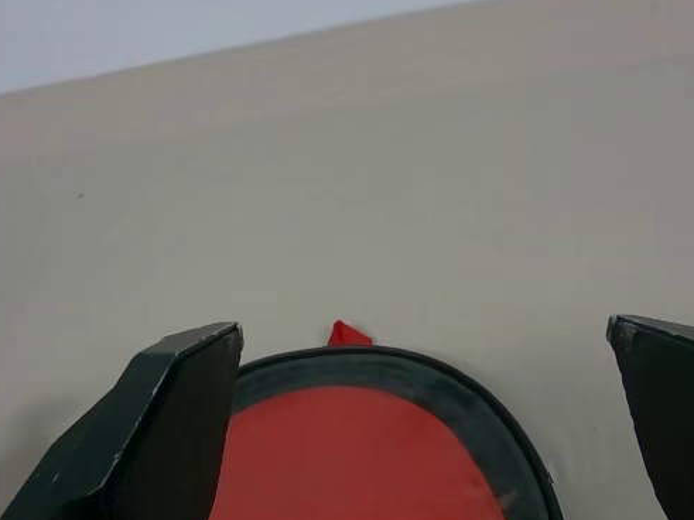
The real-world distance between the spot at pixel (636, 404) and the spot at pixel (250, 36) is approximately 59 cm.
The real-world distance between the spot at pixel (146, 458) and the spot at pixel (77, 30) is approximately 67 cm.
The real-world distance between the spot at pixel (229, 404) and the spot at pixel (395, 417) is approximately 12 cm.
